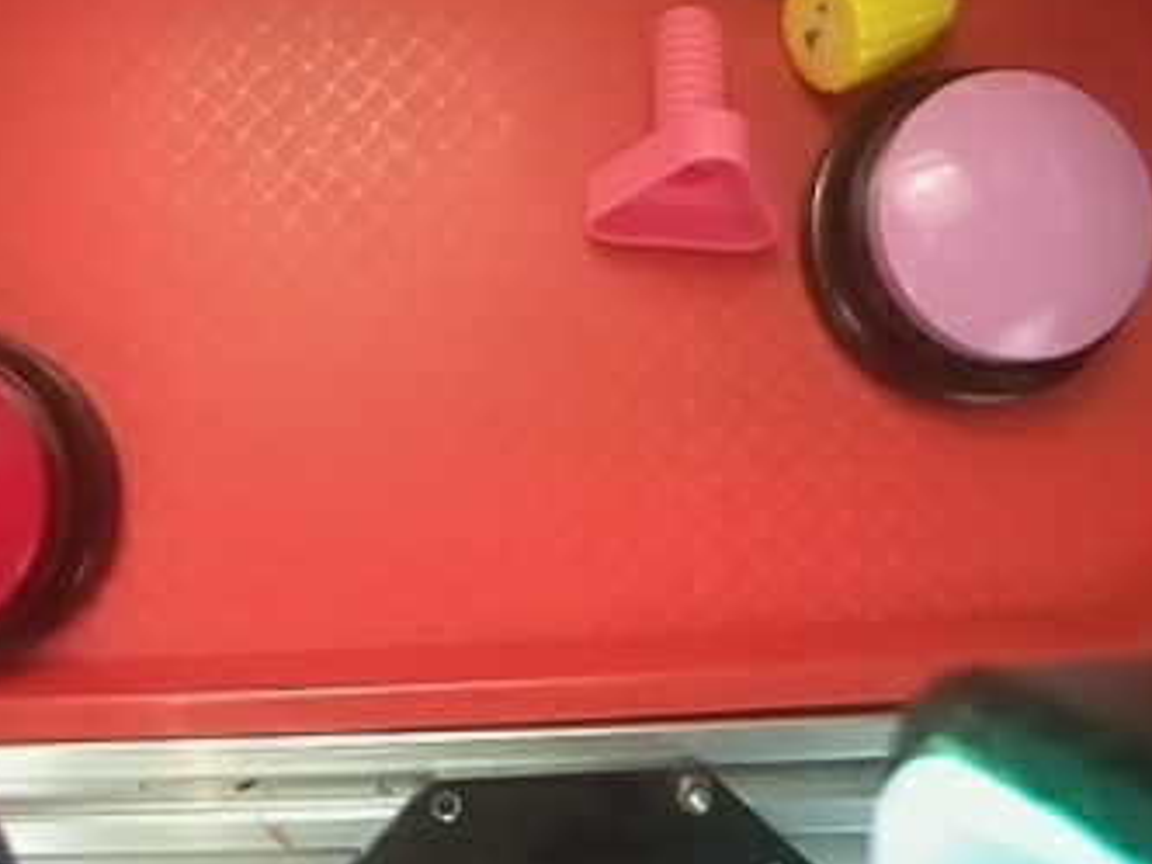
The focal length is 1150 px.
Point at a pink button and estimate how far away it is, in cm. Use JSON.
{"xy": [1008, 202], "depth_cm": 26.7}
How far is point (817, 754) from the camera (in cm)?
29.2
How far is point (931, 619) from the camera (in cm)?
29.9
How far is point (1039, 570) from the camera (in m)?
0.300
